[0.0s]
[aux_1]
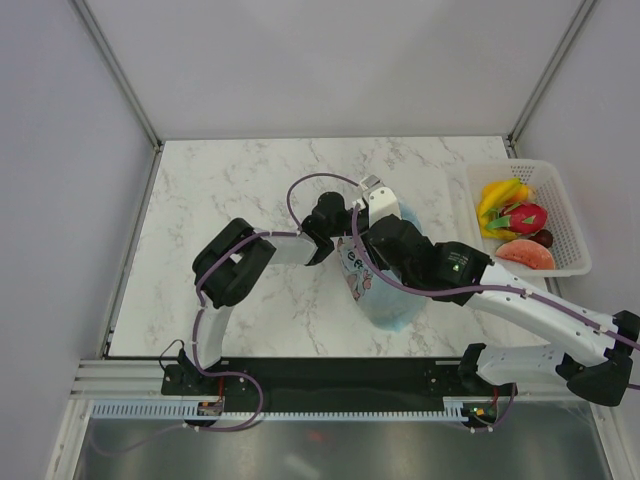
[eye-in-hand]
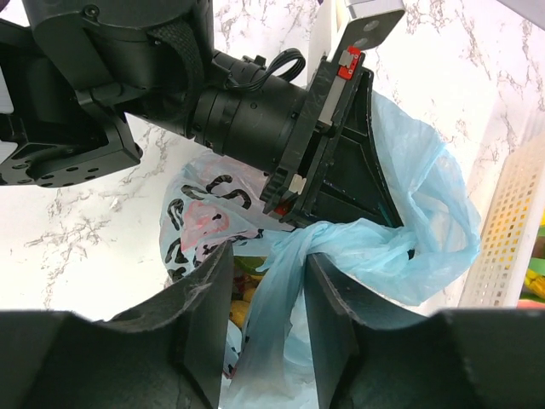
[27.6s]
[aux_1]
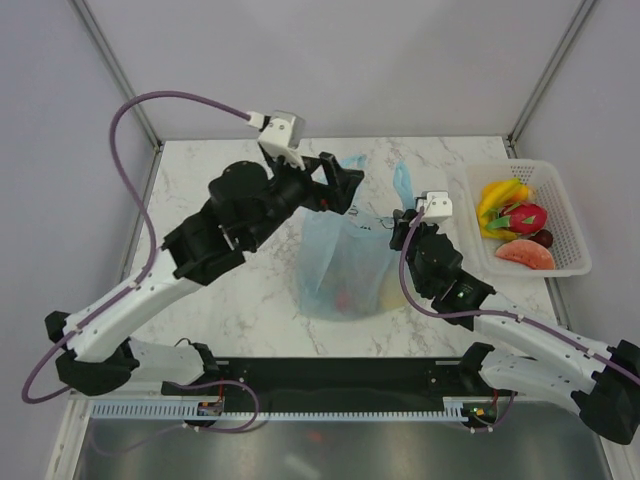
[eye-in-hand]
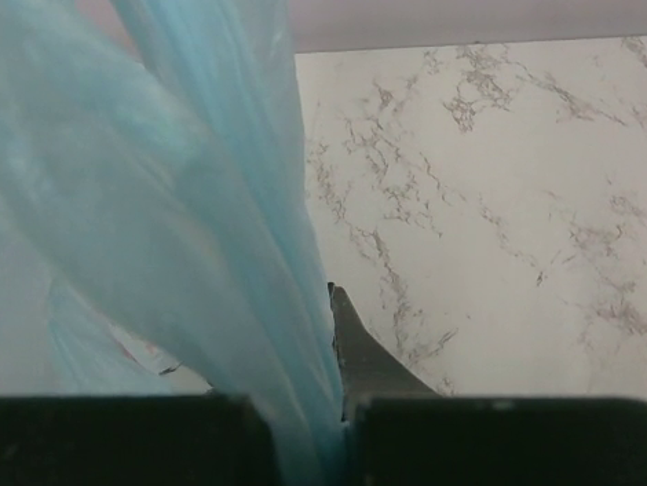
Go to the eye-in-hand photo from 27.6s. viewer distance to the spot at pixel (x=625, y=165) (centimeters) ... 45.4
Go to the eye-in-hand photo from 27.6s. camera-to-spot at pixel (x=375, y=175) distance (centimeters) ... 49.7
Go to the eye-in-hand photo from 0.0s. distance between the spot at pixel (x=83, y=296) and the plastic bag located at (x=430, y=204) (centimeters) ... 34.4
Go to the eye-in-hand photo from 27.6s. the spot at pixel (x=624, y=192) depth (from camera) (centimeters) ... 44.0
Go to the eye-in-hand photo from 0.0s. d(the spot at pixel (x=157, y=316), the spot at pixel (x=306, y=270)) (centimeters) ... 8.2
